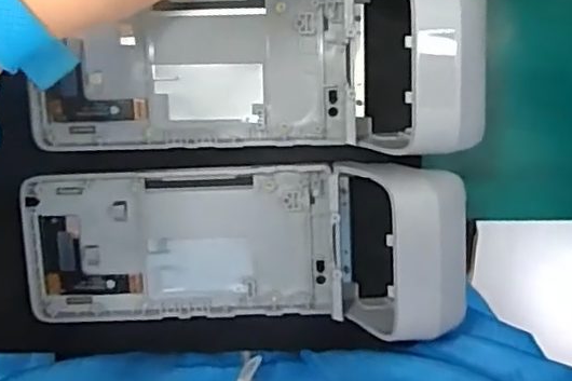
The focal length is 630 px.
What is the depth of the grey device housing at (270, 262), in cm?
31.5
